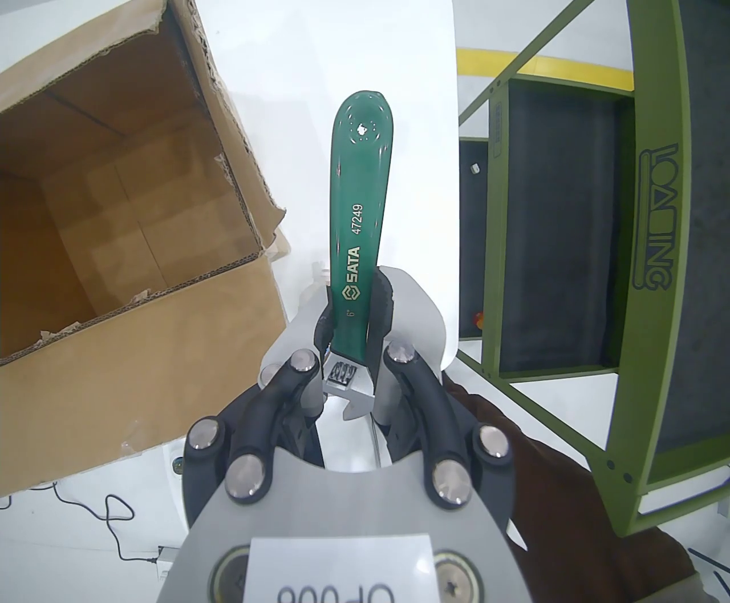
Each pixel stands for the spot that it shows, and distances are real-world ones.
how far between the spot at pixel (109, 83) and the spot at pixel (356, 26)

around 31.7 centimeters

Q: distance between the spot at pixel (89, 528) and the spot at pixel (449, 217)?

around 186.8 centimeters

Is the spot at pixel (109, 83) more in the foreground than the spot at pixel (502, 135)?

yes

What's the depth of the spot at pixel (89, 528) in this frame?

around 105.8 centimeters

